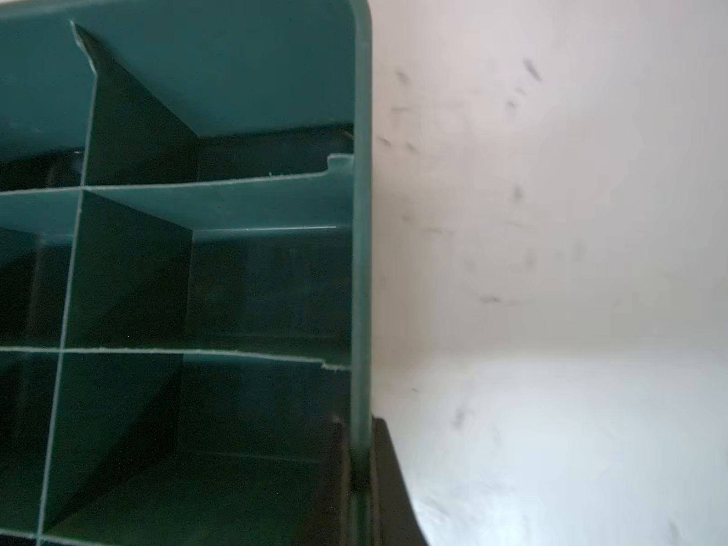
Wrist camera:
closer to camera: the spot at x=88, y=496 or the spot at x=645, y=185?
The spot at x=88, y=496.
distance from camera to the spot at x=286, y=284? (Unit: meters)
0.168 m.
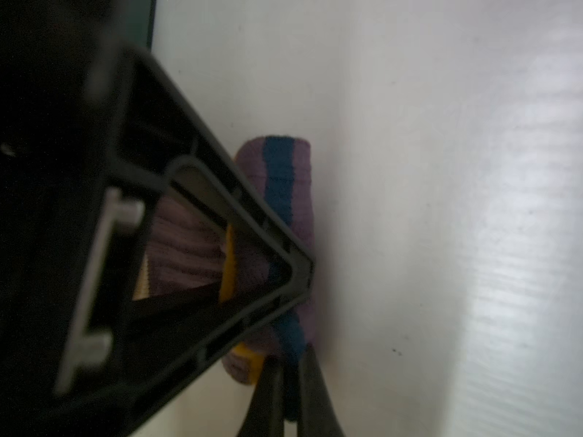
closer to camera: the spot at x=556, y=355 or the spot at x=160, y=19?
The spot at x=556, y=355.
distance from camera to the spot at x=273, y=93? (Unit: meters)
0.104 m.
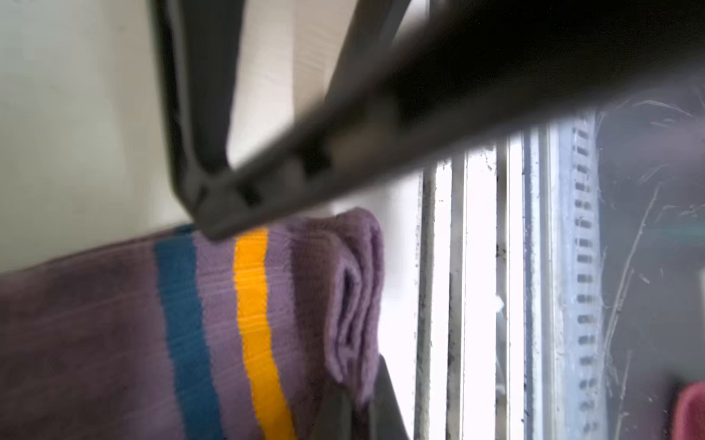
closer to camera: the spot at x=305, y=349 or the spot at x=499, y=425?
The spot at x=305, y=349.
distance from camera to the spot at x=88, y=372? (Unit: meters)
0.065 m.
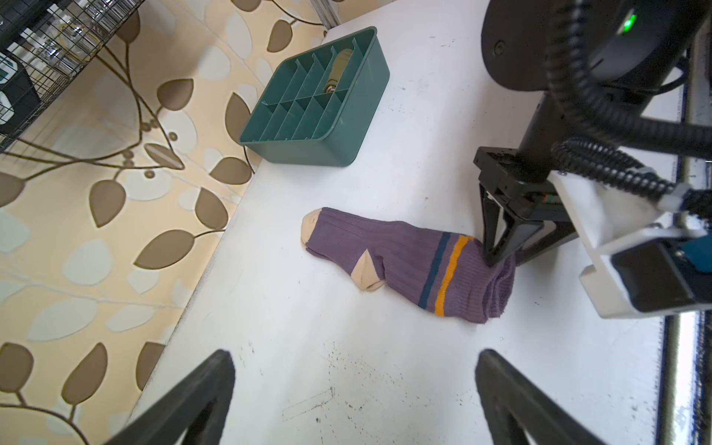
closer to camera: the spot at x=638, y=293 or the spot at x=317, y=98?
The spot at x=638, y=293.
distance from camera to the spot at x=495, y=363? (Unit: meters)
0.082 m.
